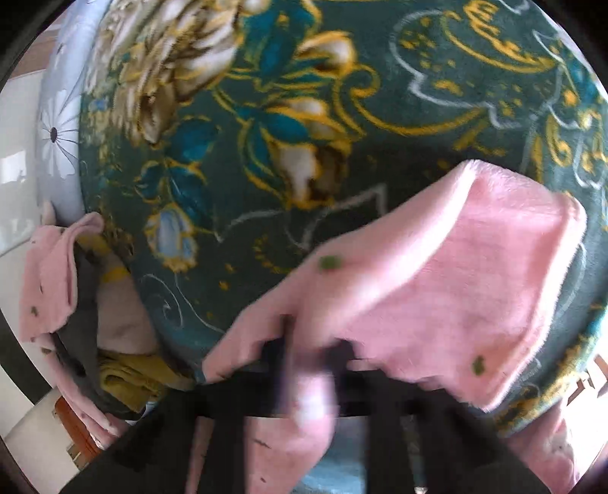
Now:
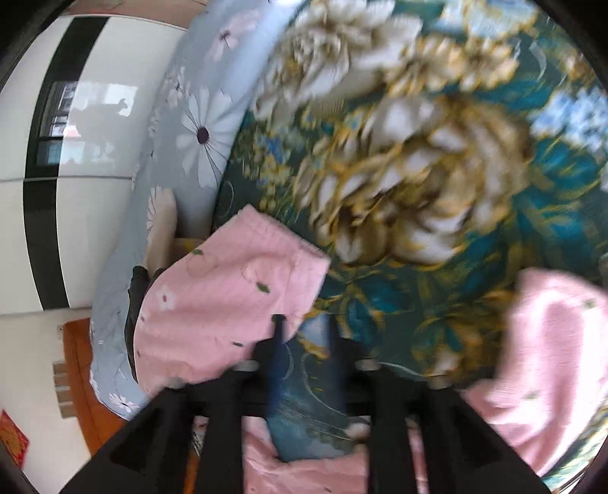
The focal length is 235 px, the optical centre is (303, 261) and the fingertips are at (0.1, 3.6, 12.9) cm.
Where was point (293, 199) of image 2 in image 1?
[114, 128]
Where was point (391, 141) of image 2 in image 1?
[167, 24]
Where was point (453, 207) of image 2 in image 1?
[222, 18]
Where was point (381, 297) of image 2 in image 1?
[190, 146]
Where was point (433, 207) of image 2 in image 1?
[203, 32]
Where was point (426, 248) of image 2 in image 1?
[208, 64]
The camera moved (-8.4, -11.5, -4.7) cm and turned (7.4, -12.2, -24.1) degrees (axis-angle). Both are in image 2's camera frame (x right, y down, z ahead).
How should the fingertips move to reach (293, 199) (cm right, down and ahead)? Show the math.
In image 1: (114, 128)
Lens distortion: too large to triangulate
Estimated depth ≈ 26.3 cm
Right of the camera = (x - centre x) × depth / focal length = (293 - 303) × 26.3 / 235 = -1.1 cm
Down from the camera = (y - centre y) × depth / focal length = (199 - 261) × 26.3 / 235 = -6.9 cm
Offset = (right, down, depth) - fingertips = (-1.1, -6.9, 26.3) - (0.1, 3.6, 12.9) = (-1.2, -10.5, 13.4) cm
Is that point where the fingertips would close? no
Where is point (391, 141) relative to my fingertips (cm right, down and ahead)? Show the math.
In image 1: (167, 24)
Lens distortion: too large to triangulate
Estimated depth ≈ 18.5 cm
Right of the camera ≈ 8.1 cm
Down from the camera ≈ -10.9 cm
Offset = (right, down, depth) - fingertips = (8.1, -10.9, 18.5) - (0.1, 3.6, 12.9) = (8.0, -14.5, 5.6) cm
Is that point where the fingertips would close? no
